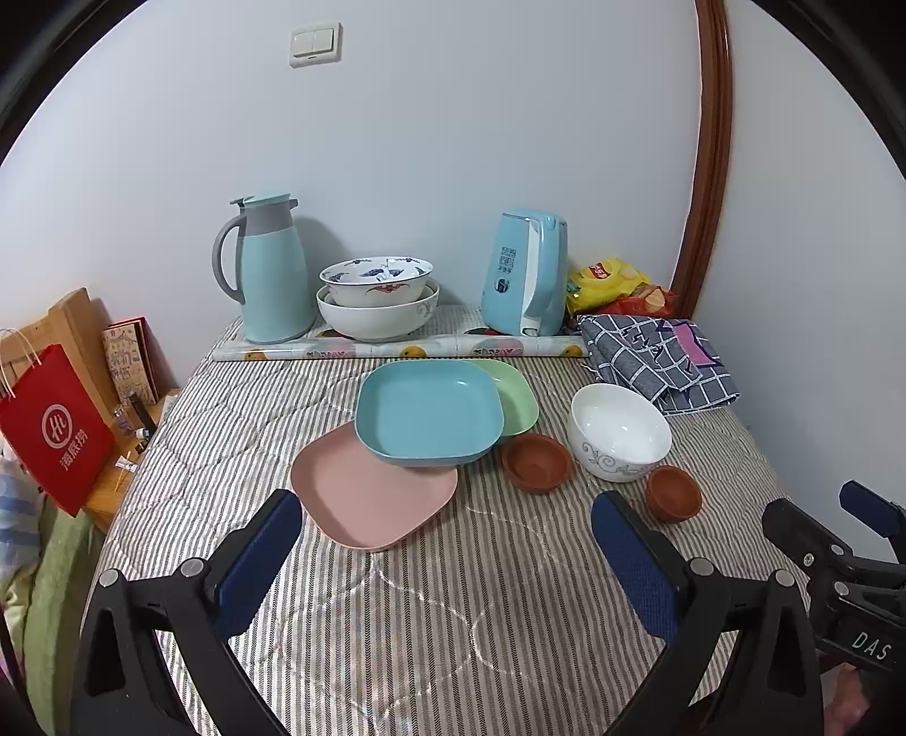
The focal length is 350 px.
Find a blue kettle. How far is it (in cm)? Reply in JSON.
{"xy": [272, 272], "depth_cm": 46.0}
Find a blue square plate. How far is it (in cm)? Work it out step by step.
Pixel: (419, 412)
Edges: (356, 413), (502, 413)
Size in the image = 502 − 356 = 146 px
True size ≈ 14.5 cm
Distance from the camera = focal length × true size / size in the image = 350 × 14.5 / 146 = 34.8 cm
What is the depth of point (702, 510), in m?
0.306
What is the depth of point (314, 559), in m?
0.261
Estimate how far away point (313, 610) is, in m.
0.225
